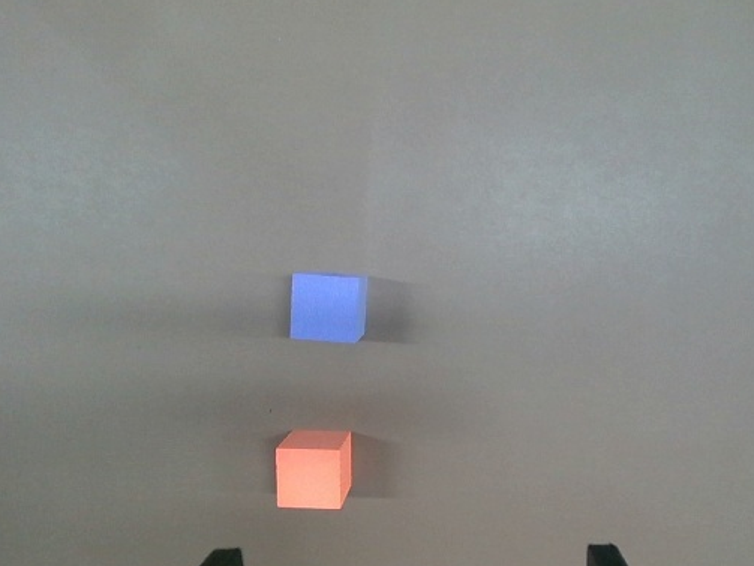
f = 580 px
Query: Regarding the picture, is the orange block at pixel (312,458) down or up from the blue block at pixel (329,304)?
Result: down
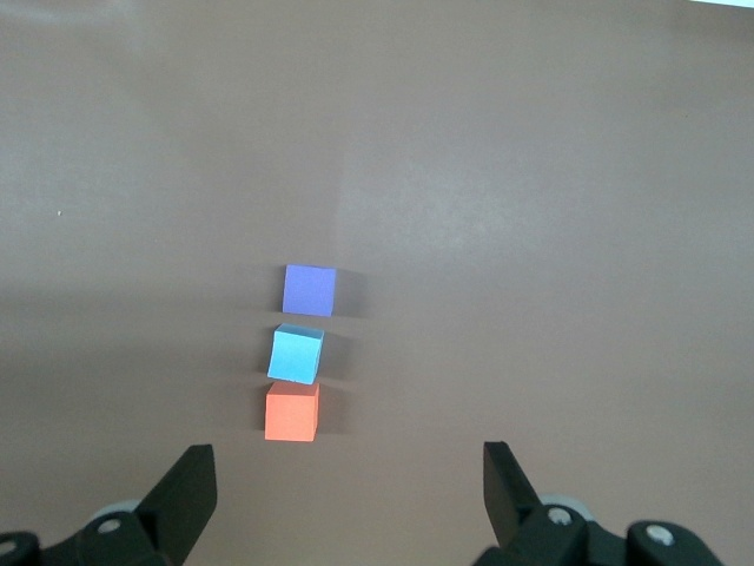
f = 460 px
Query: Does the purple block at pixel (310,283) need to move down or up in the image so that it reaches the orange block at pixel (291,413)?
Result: down
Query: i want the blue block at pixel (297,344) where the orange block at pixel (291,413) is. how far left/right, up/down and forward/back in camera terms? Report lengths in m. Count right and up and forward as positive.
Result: [-0.009, -0.089, +0.007]
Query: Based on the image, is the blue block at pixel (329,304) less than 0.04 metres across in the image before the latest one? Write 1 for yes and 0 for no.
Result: 0
